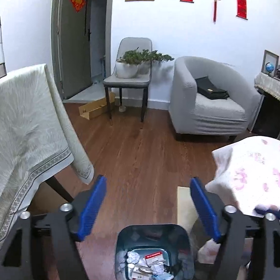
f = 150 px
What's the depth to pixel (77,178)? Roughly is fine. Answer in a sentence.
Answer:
By my estimate, pixel (77,178) is 908 mm from the camera.
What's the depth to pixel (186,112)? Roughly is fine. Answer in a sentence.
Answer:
By my estimate, pixel (186,112) is 1047 mm from the camera.
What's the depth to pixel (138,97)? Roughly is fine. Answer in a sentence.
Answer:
By my estimate, pixel (138,97) is 1745 mm from the camera.
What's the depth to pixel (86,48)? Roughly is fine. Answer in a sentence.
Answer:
By my estimate, pixel (86,48) is 2179 mm from the camera.
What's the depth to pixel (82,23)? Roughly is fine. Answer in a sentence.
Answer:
By my estimate, pixel (82,23) is 1793 mm from the camera.
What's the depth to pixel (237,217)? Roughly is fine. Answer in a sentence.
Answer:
By my estimate, pixel (237,217) is 67 mm from the camera.
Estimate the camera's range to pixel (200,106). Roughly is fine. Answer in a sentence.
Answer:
Pixel (200,106) lies at roughly 1016 mm from the camera.
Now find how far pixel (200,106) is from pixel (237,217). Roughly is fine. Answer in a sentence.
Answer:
Measured in 3D, the distance from pixel (237,217) to pixel (200,106) is 1062 mm.
